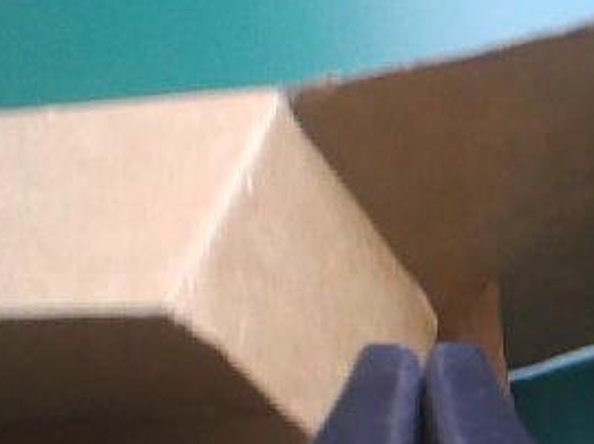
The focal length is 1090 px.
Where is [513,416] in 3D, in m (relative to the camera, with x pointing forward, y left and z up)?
(0.101, -0.020, -0.018)

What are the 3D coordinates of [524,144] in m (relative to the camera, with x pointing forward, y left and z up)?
(0.343, -0.073, 0.024)

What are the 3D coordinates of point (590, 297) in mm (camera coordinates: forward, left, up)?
(405, -110, -28)

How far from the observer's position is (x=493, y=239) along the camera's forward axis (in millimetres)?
377

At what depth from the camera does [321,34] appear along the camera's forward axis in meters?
0.596

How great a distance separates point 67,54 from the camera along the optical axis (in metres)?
0.633

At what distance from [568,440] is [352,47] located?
10.13 inches

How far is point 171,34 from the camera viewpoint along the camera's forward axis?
624 mm

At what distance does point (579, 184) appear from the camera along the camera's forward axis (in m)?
0.358

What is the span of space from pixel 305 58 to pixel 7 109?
16.5 cm

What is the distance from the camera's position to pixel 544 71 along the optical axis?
0.318m

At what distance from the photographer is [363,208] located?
0.363 meters

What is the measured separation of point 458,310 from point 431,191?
65mm

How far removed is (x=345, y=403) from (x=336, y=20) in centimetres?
51.3

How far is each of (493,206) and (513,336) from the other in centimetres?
7.6

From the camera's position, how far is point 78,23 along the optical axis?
65.2cm

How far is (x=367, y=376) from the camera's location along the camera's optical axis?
0.358 ft
